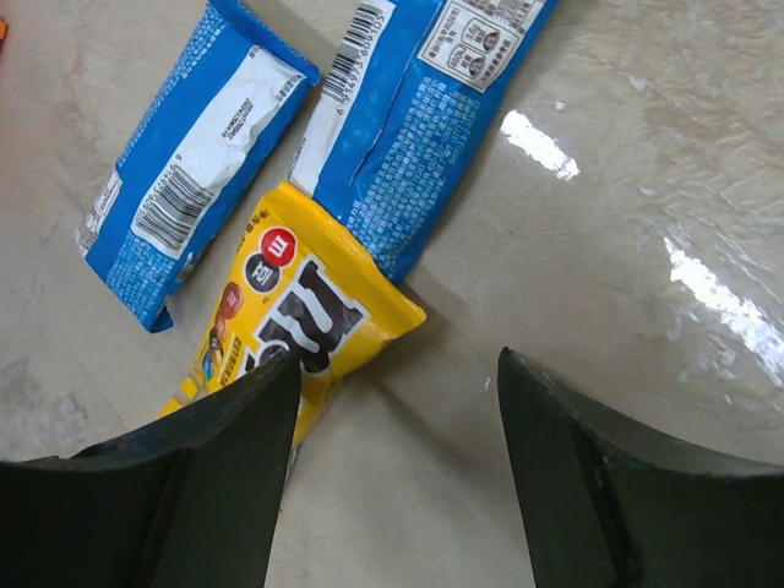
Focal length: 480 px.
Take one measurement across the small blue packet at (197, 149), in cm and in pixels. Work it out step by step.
Physical span ≈ 11.3 cm
Opposite edges: (113, 290), (270, 30)
Span in pixels = √((270 - 113)² + (290 - 30)²) = 304 px
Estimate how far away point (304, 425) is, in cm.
16.3
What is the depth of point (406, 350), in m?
0.167
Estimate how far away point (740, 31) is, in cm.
12.4
